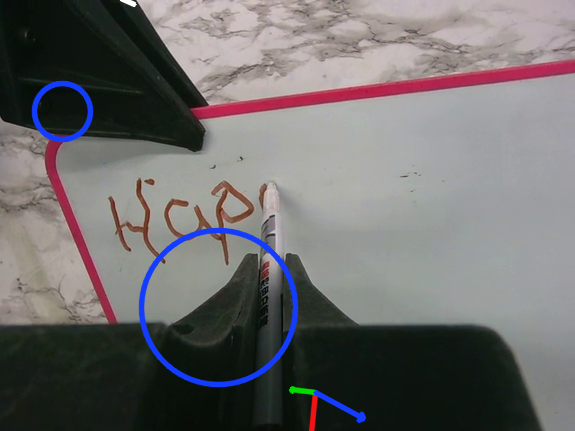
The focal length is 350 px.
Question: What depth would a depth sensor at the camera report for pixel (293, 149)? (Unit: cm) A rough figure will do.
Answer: 18 centimetres.

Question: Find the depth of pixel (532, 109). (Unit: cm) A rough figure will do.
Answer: 17 centimetres.

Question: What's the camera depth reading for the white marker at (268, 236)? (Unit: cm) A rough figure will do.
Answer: 15 centimetres.

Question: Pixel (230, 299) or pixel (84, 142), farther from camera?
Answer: Pixel (84, 142).

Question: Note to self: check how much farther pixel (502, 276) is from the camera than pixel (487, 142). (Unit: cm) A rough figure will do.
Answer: 3 centimetres.

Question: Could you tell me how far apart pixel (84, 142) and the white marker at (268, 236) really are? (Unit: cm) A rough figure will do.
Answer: 12 centimetres.

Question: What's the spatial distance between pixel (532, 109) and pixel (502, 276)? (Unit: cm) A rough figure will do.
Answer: 9 centimetres.

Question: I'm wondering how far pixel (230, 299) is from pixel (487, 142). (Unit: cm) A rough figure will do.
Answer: 15 centimetres.

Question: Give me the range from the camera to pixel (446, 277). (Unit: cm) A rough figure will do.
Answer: 21 centimetres.

